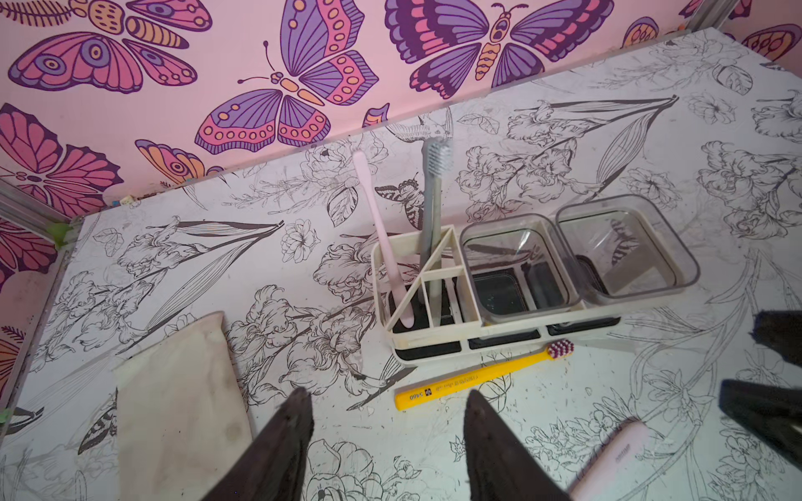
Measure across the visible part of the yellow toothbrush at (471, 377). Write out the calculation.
True span ≈ 17.7 cm
Edges: (395, 403), (573, 344)
Apparent span = √((573 − 395)² + (403 − 344)²) = 188 px
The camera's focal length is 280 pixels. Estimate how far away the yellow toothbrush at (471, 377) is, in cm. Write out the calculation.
Depth = focal length × true span ÷ apparent span = 280 × 17.7 ÷ 188 = 26.4 cm
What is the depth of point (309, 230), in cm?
39.1
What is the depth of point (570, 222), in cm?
23.2
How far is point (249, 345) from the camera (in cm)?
32.4
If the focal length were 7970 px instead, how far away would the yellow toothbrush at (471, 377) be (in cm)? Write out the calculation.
Depth = focal length × true span ÷ apparent span = 7970 × 17.7 ÷ 188 = 750.4 cm
